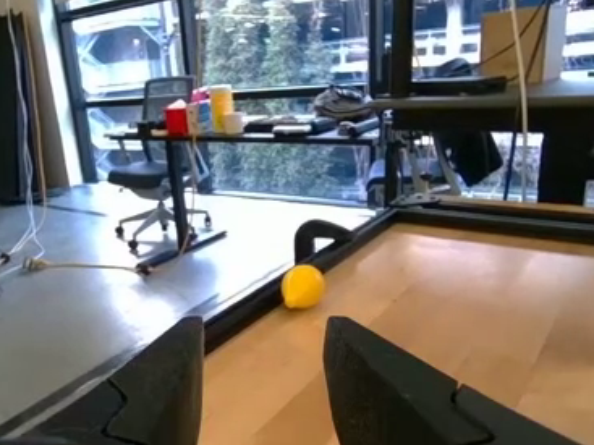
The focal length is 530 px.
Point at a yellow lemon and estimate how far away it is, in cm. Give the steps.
Pixel: (303, 279)
Edges: (282, 287), (324, 287)
Span in the image = 324 − 282 = 42 px
Real span ≈ 4.2 cm
Distance = focal length × real span / span in the image = 530 × 4.2 / 42 = 53.0 cm
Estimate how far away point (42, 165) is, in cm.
404.3
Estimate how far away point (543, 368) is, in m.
0.404
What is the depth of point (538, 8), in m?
0.946
